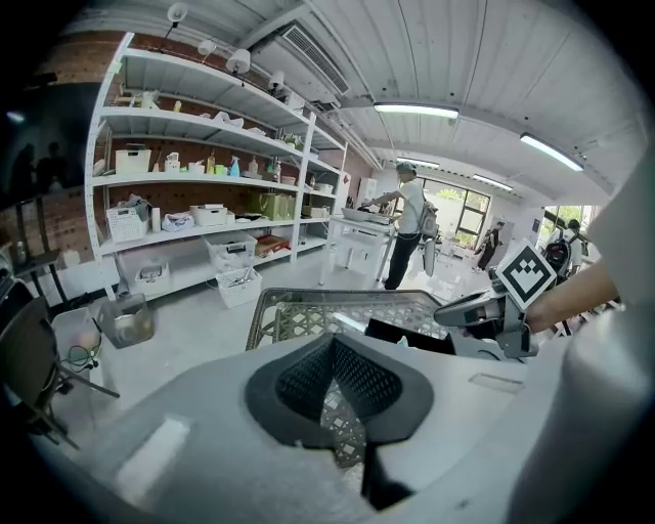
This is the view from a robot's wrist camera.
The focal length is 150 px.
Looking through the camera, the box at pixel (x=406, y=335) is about 31 centimeters away.
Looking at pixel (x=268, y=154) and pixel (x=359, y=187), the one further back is pixel (x=359, y=187).
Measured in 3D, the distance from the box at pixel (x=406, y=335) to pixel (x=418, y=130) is 397 centimeters.
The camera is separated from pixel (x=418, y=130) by 243 centimeters.
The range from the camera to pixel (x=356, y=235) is 173 centimeters.
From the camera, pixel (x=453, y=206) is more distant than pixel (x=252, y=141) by 311 centimeters.
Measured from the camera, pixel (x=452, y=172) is 383 centimeters away.
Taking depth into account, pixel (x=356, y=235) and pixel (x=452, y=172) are 497 centimeters apart.
